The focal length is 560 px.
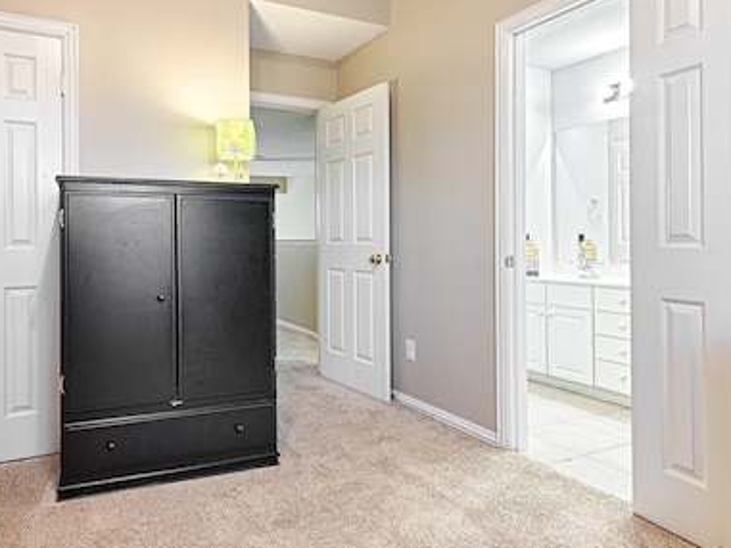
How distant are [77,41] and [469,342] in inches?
101

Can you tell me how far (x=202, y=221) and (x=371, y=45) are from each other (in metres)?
2.12

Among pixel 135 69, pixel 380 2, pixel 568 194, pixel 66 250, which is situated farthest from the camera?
pixel 568 194

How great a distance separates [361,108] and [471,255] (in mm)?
1365

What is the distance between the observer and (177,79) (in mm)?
2868

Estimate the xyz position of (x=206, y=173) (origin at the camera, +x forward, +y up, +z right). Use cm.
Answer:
(297, 56, -89)

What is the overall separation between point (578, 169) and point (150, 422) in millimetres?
3831

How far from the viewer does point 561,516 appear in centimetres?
228

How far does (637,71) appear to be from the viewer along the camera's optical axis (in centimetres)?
221

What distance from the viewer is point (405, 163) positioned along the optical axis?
3594 millimetres

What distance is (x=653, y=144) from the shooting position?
2.17 meters

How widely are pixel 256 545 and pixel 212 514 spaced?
28cm

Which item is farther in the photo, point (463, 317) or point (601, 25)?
point (601, 25)

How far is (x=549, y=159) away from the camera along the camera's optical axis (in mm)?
4918

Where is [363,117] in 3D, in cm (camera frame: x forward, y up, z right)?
(379, 107, -3)

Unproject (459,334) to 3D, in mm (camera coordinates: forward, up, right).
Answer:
(3228, -328, 492)

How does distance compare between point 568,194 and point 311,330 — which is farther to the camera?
point 311,330

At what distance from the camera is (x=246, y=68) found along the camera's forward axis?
10.2ft

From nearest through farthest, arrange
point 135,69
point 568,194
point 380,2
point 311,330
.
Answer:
point 135,69, point 380,2, point 568,194, point 311,330

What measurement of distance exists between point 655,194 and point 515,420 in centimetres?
132

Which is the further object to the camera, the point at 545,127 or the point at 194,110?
the point at 545,127

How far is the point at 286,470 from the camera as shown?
8.37 ft

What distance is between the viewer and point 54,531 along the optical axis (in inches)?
74.3
